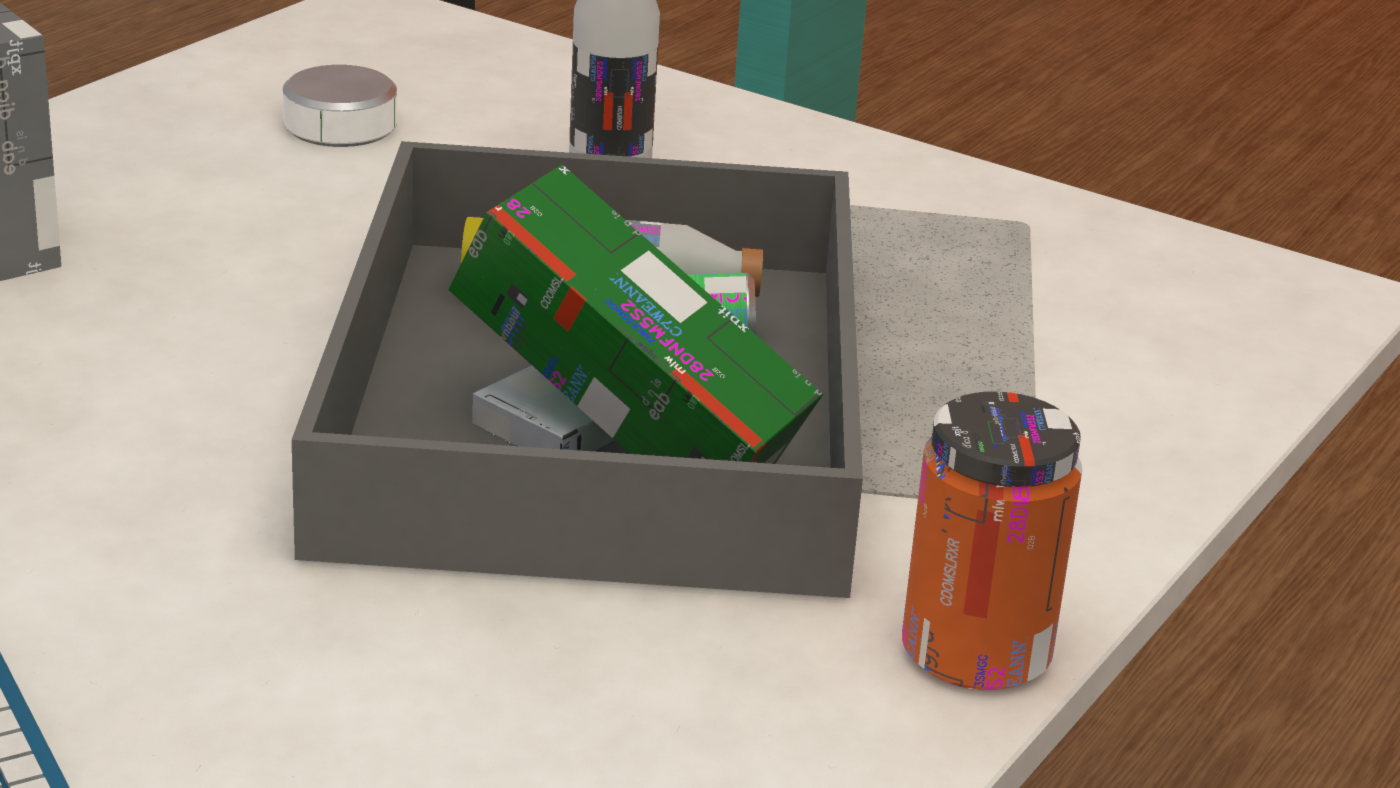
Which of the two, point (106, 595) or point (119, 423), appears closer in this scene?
point (106, 595)

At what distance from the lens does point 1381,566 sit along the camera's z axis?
2638mm

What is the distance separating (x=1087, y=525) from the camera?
1.378 metres

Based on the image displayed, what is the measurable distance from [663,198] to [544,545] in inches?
15.52

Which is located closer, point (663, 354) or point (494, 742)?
point (494, 742)

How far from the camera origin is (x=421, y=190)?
161.5cm

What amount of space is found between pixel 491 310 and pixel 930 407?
292 mm

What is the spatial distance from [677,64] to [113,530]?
2.604m

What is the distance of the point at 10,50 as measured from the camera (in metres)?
1.498

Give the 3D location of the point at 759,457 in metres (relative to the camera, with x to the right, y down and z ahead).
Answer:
(0.033, 0.035, 1.324)

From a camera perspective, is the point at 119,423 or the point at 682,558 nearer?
the point at 682,558

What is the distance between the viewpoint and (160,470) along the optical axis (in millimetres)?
1371

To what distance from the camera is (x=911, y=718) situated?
1.206 metres

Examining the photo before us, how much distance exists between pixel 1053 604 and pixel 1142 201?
91.66 inches

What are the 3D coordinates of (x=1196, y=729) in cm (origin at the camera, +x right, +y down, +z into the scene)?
(48.7, 32.9, 235.5)

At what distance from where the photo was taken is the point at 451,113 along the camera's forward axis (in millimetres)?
1854

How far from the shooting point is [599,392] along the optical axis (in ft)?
4.417

